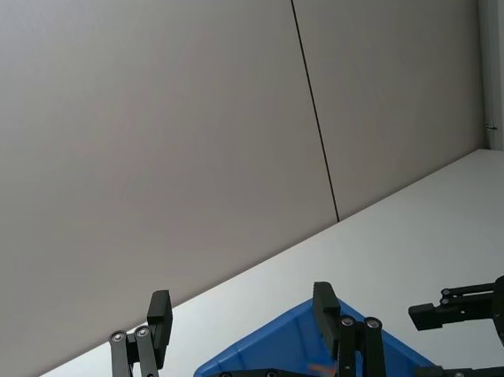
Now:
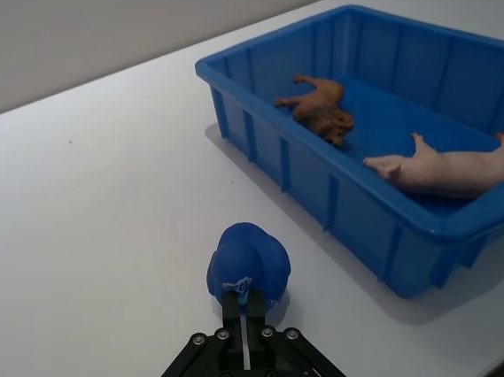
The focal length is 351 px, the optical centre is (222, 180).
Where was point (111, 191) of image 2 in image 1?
out of view
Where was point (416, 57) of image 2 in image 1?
[385, 360]
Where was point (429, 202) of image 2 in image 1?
out of view
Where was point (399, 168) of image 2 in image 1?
out of view
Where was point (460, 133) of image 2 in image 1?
out of view
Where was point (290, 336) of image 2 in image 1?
out of view
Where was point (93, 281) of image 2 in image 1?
out of view
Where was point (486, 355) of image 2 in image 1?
out of view
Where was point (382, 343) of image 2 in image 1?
out of view
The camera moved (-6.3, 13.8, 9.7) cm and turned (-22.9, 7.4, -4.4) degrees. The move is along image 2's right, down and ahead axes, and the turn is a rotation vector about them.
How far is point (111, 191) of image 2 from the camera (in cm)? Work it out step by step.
Match in image 1: out of view, so can't triangulate
Depth by eye ≈ 27.5 cm
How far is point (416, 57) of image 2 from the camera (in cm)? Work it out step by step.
Match in image 1: (385, 360)
Lens distortion: small
Without the rotation = (385, 360) rotated by (22.9, -7.4, 4.4) degrees = (311, 210)
Parallax in y = 210 − 57 = 153 px
Pixels from centre = 210 − 180 = 30 px
Depth = (focal length × move down − pixels from centre × move ahead) / parallax = (351 × 13.8 − 30 × 9.7) / 153 = (4843.8 − 291) / 153 = 4552.8 / 153 = 29.8 cm
